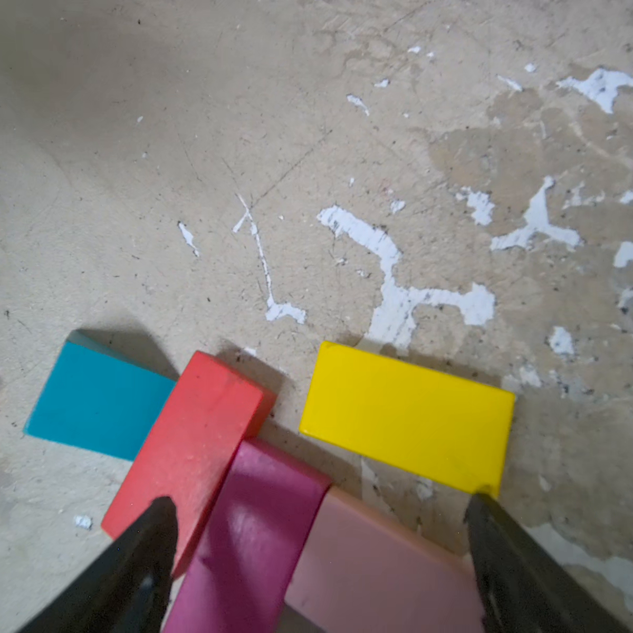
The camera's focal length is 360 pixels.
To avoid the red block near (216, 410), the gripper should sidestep right.
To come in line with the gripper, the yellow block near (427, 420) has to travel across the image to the left.
